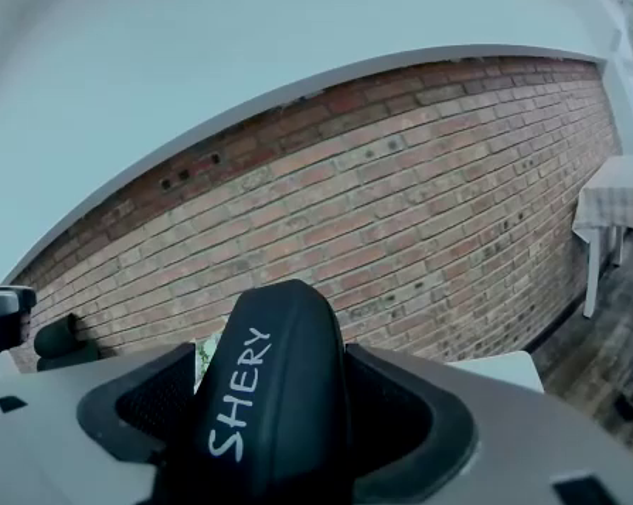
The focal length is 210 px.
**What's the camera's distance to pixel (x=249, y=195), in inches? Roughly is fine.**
The depth is 24 in.

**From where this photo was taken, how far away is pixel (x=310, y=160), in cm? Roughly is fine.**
It's roughly 62 cm from the lens.

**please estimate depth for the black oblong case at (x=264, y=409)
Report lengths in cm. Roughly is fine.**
Roughly 6 cm from the viewpoint.

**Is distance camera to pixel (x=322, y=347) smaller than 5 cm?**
no

